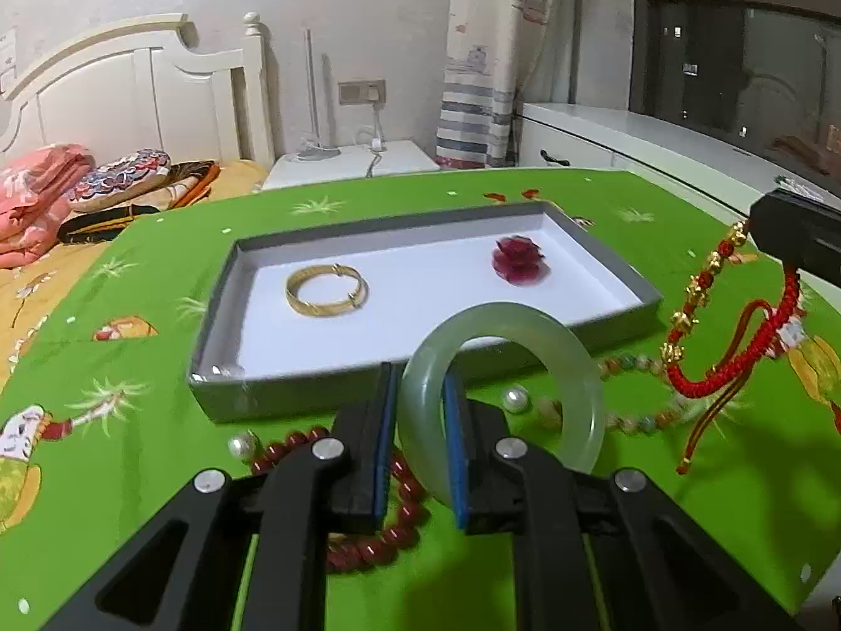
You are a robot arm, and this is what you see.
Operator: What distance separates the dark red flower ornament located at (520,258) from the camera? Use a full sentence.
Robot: The camera is separated from the dark red flower ornament located at (520,258) by 0.295 m.
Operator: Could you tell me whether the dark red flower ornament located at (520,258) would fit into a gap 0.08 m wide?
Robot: Yes.
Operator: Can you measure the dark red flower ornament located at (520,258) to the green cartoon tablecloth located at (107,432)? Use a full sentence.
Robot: From the dark red flower ornament located at (520,258) to the green cartoon tablecloth located at (107,432) it is 0.320 m.
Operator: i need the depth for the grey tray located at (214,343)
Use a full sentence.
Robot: The grey tray located at (214,343) has a depth from the camera of 0.218 m.
